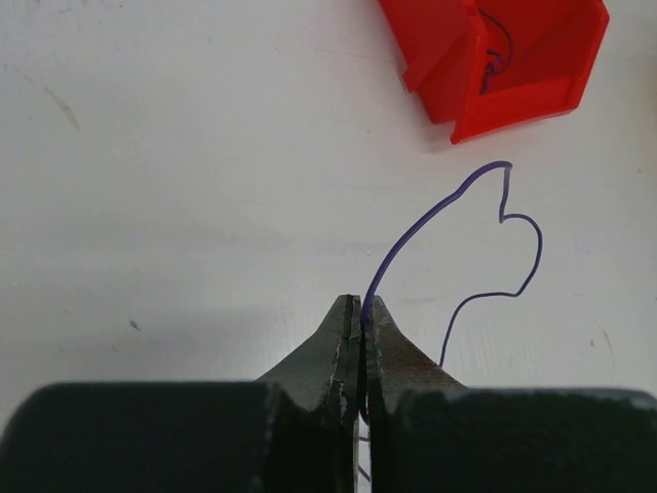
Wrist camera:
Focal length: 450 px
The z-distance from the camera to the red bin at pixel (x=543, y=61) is 318 mm.
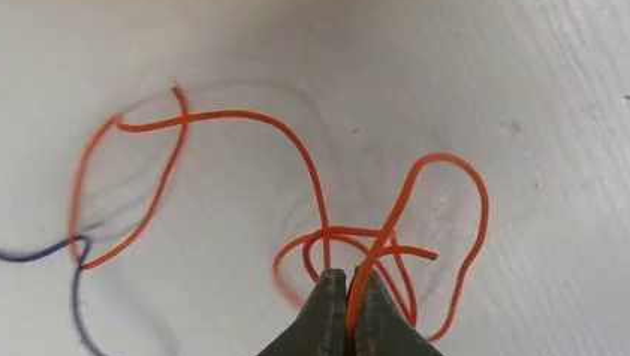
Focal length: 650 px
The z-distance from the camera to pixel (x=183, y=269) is 216 mm.
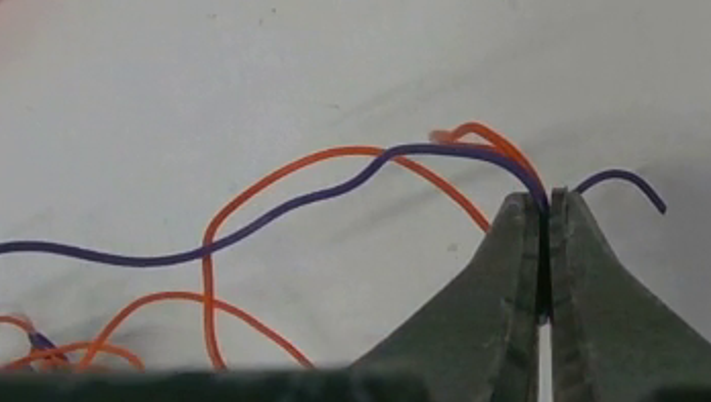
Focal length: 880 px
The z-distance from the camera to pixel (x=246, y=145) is 277 mm.
